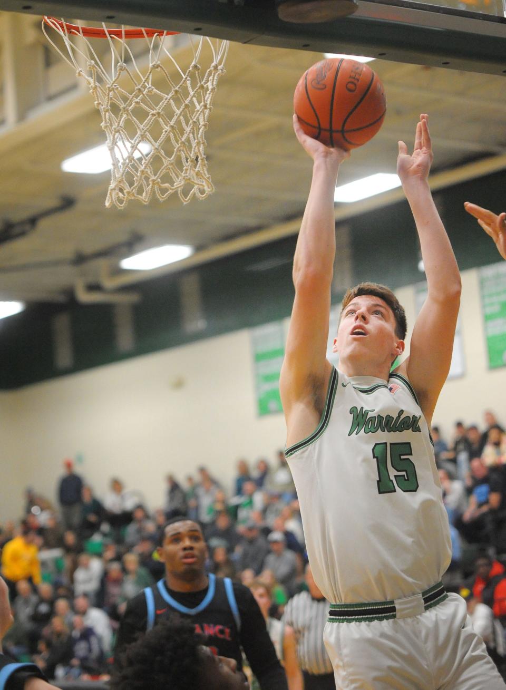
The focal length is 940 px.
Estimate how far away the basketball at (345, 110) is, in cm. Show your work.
Edge pixels: (293, 104), (386, 104)
Physical size ≈ 30.1 cm
Apparent size = 386 - 293 = 93 px
Depth = focal length * physical size / apparent size = 940 * 30.1 / 93 = 304.2 cm
